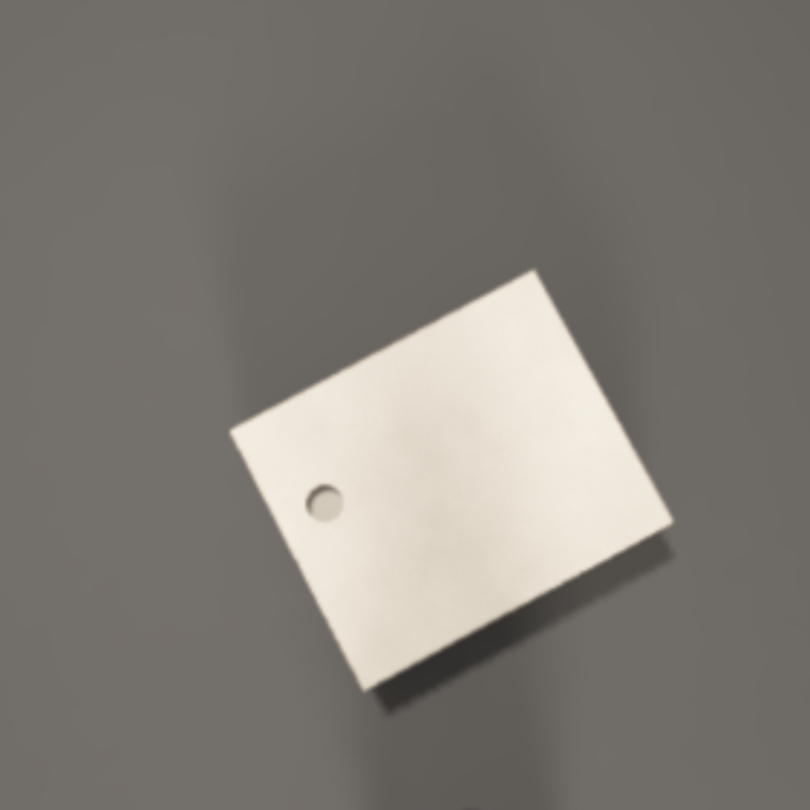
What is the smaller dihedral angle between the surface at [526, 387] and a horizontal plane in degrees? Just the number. 0
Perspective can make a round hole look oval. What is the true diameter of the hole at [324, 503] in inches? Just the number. 0.4
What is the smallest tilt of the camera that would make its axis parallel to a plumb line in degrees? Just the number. 5
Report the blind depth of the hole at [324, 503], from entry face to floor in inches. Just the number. 0.3
